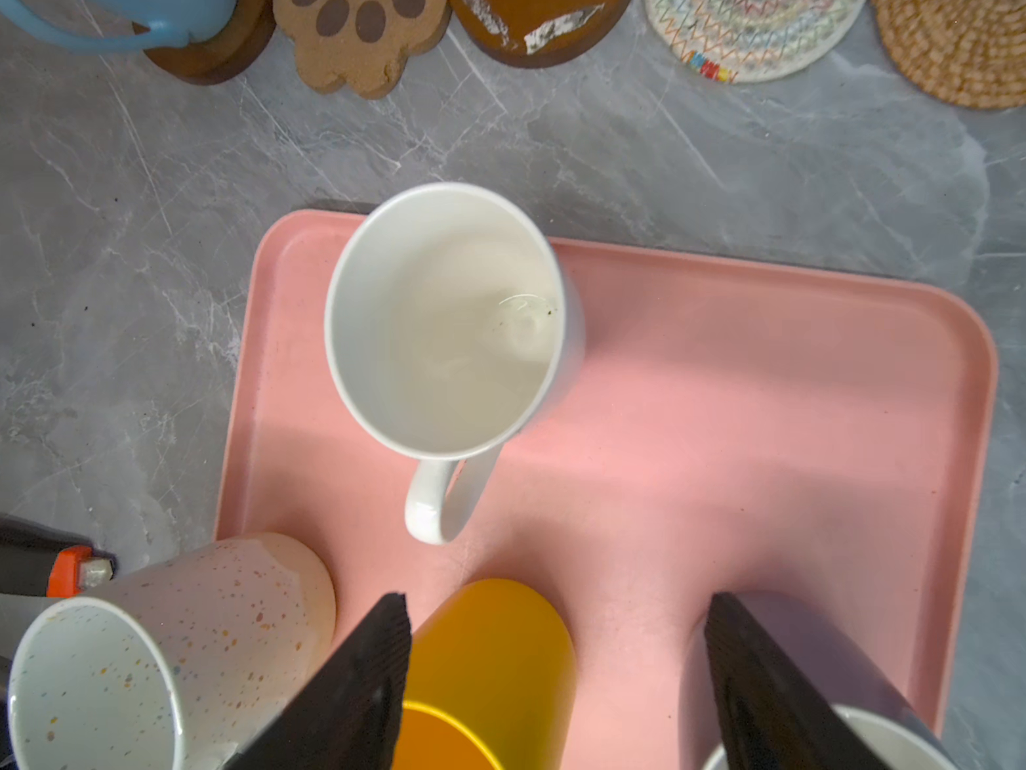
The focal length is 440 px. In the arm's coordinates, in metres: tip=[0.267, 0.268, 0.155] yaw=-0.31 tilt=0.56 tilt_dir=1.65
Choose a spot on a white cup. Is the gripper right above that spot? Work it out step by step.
White cup: at (459, 240)
Going straight down, the gripper lands at: (621, 482)
Error right in the picture ≈ -0.055 m
Error up in the picture ≈ 0.098 m
Picture right, in the arm's axes = (cos(yaw), sin(yaw)) = (cos(-0.31), sin(-0.31)) = (0.952, -0.305)
Picture up, in the arm's axes = (-sin(yaw), cos(yaw)) = (0.305, 0.952)
Move = error right × picture right + error up × picture up = -0.055 × (0.952, -0.305) + 0.098 × (0.305, 0.952) = (-0.022, 0.110) m
Target = tip + move = (0.267, 0.268) + (-0.022, 0.110) = (0.245, 0.378) m
Length of the move = √((-0.022)² + 0.110²) = 0.112 m
Lined up (within 0.02 m)? 0.112 ≥ 0.02, so no
